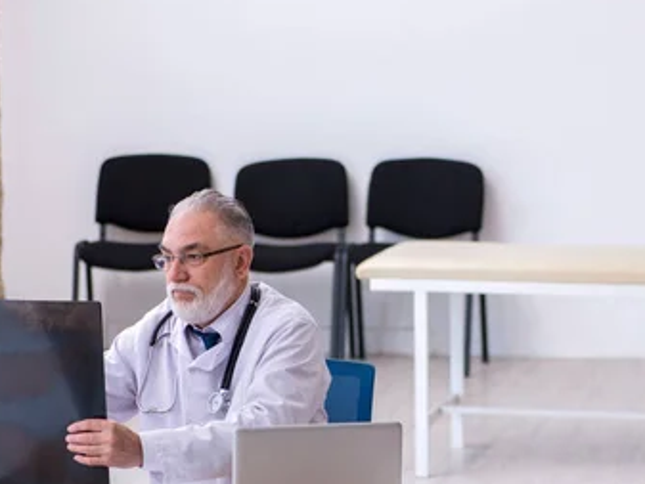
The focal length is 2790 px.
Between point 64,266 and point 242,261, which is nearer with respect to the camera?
point 242,261

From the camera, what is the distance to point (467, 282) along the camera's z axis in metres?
8.74

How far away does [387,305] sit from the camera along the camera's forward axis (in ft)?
39.5

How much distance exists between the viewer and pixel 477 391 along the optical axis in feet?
35.4

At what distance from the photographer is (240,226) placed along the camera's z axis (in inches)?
216

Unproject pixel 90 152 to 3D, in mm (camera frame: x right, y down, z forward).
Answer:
(-1019, -396, 12293)

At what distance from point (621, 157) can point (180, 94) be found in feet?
6.45

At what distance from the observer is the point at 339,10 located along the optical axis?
1186 centimetres

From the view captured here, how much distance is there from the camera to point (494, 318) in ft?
39.1

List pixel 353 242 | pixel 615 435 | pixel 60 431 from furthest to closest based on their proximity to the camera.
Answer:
pixel 353 242, pixel 615 435, pixel 60 431

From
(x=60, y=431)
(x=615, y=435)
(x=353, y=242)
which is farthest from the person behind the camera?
(x=353, y=242)

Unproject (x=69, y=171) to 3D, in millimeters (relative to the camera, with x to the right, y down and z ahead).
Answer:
(-1115, -313, 12330)

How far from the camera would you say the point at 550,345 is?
11842 millimetres

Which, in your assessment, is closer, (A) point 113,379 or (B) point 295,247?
(A) point 113,379

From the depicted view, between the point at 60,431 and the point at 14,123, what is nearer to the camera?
the point at 60,431

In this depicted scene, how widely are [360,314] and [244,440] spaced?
7.21 m

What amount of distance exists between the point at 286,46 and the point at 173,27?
0.51 m

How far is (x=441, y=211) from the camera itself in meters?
11.6

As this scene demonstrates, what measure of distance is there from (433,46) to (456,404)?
2.63 meters

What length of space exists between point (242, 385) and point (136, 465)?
0.36 metres

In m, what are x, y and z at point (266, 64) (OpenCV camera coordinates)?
(-0.24, -0.77, 11.99)

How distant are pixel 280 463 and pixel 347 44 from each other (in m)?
7.46

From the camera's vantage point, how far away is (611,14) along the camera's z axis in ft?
37.6
